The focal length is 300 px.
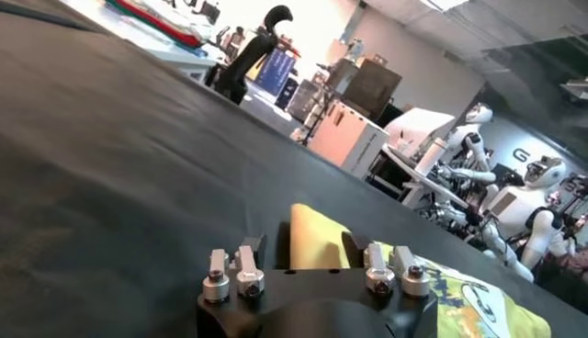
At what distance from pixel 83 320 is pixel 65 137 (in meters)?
0.152

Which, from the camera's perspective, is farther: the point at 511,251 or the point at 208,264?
the point at 511,251

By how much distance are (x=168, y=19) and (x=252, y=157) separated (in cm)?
70.1

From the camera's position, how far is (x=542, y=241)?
66.43 inches

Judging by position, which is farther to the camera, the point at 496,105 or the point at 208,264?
the point at 496,105

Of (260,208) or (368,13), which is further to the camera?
(368,13)

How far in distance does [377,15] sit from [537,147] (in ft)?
15.212

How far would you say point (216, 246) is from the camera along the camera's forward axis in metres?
0.208

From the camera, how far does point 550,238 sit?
1681 millimetres

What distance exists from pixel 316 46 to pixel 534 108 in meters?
4.832

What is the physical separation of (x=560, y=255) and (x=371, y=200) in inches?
116.61

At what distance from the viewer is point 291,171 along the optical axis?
44.0 cm

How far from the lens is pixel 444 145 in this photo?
1.428 meters

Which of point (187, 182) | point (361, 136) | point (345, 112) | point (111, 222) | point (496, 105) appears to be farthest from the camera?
point (496, 105)

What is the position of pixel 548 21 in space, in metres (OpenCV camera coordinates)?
(3.502, -2.042, 4.122)

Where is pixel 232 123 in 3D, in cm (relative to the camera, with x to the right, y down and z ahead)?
(-9.8, -7.4, 48.0)

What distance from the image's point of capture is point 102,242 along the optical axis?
15.9 cm

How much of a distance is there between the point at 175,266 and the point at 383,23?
7.829 metres

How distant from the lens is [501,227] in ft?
6.082

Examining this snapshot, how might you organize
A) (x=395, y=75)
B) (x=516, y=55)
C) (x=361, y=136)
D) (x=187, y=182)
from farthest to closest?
(x=516, y=55), (x=395, y=75), (x=361, y=136), (x=187, y=182)

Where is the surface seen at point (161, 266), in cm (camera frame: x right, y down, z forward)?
(-7.4, 5.4, 16.7)

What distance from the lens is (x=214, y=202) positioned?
0.255m

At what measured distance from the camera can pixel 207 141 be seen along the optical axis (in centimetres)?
35.9
